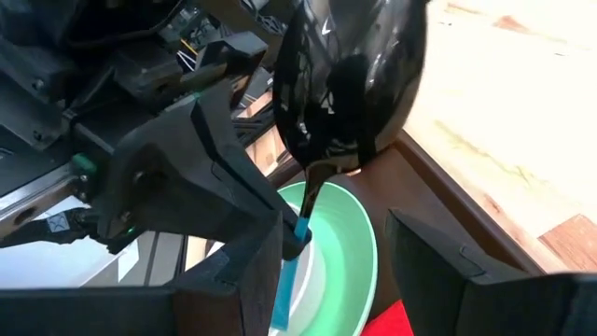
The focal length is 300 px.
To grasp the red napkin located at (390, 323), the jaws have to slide right.
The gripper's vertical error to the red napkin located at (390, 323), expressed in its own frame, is 169 millimetres down.
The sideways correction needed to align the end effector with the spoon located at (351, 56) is 4 millimetres to the right.
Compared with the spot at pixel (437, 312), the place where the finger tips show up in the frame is higher.
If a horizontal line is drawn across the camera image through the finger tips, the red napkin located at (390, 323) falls below it.
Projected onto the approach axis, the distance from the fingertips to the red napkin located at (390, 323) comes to 107 millimetres.
